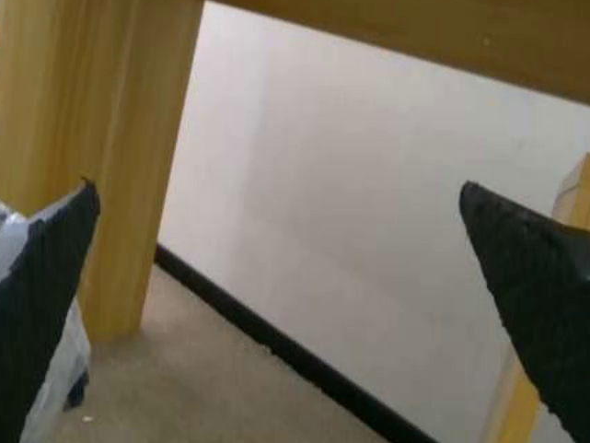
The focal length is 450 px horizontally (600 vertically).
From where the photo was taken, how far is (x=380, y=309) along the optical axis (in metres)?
0.944

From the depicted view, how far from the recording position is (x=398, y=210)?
92.3cm

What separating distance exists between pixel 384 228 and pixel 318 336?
232 millimetres

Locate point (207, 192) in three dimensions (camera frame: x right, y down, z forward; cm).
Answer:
(-22.8, -5.5, 115.6)

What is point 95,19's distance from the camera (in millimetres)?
713

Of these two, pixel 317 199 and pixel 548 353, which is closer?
pixel 548 353

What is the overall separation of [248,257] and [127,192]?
1.059 feet

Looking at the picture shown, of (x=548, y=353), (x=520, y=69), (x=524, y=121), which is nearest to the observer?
(x=548, y=353)

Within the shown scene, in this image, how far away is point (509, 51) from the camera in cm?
63.1

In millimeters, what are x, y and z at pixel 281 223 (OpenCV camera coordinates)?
(-34, 3, 1049)

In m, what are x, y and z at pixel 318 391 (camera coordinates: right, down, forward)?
(0.048, 0.272, 0.986)

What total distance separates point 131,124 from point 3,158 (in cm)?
24.8

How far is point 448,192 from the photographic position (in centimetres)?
88.0

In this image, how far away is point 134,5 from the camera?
0.774 meters

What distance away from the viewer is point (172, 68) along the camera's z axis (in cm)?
89.9

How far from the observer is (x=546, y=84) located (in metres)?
0.613

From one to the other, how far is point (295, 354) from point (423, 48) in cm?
56.9

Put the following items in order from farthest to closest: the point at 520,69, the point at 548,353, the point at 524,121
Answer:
the point at 524,121 → the point at 520,69 → the point at 548,353

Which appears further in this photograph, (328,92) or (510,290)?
(328,92)

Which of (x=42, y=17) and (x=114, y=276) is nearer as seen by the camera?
(x=42, y=17)

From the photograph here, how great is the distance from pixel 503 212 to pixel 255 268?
3.234 ft

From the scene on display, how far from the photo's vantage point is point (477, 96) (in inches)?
33.43

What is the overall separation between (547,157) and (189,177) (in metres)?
0.800
